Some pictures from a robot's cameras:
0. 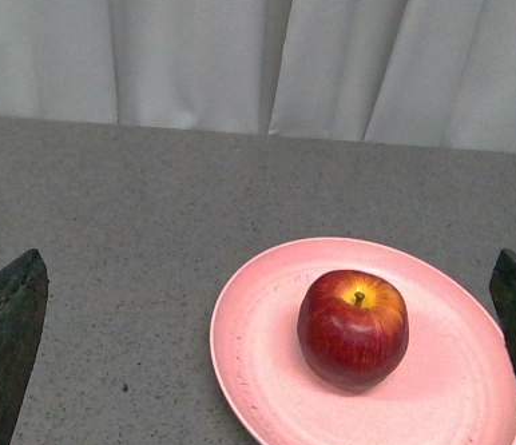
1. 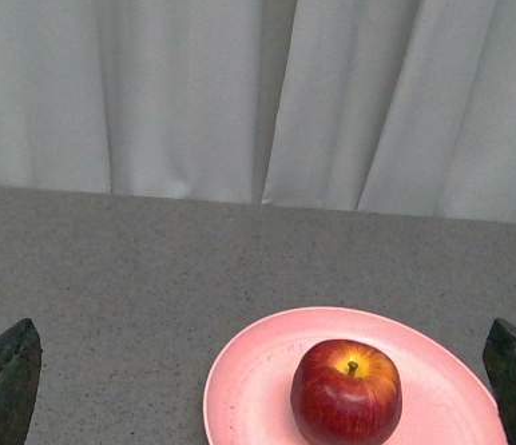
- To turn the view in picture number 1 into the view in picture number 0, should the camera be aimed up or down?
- down
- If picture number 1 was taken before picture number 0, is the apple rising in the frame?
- yes
